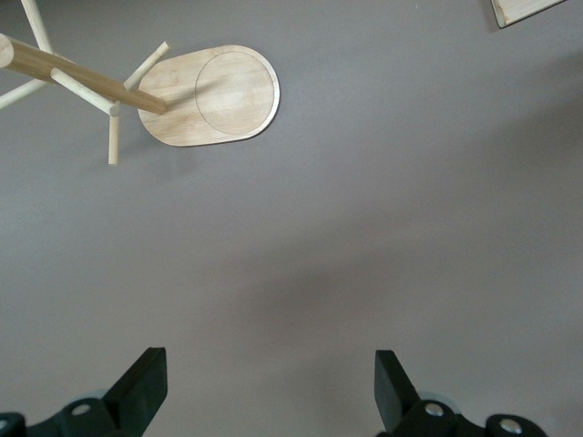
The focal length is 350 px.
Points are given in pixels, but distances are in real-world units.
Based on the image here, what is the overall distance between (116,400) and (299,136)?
0.473 metres

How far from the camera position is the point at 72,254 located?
587 mm

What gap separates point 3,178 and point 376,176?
60.1 cm

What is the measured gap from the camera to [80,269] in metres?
0.591

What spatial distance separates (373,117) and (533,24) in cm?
25.9

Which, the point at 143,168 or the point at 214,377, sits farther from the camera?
the point at 214,377

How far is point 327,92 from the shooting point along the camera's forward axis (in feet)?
1.738

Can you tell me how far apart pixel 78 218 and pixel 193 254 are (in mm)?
198

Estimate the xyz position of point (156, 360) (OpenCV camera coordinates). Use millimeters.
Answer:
(-54, 54, 138)

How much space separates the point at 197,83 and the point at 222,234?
0.235 m

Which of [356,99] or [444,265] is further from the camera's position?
[444,265]

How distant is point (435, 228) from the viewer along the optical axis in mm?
558

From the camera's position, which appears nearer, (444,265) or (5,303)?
(444,265)

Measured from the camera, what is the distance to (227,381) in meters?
0.618

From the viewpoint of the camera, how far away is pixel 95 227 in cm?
57.8

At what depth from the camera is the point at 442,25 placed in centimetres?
50.8

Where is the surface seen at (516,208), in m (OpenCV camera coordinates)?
(0.349, -0.021, 0.549)

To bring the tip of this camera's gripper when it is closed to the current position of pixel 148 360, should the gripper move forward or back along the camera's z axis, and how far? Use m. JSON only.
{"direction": "back", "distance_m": 0.029}

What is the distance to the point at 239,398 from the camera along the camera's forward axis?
2.043 ft

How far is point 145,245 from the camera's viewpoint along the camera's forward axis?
58.0cm

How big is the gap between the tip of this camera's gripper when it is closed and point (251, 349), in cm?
47.2

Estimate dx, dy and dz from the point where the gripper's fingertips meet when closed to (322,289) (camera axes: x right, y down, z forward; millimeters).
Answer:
(57, 49, 418)

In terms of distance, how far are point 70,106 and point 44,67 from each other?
0.990 feet

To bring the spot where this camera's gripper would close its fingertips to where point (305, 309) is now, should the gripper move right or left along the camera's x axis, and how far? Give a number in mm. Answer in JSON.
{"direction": "right", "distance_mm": 29}

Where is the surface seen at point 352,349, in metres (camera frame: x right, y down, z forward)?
(0.100, 0.216, 0.599)
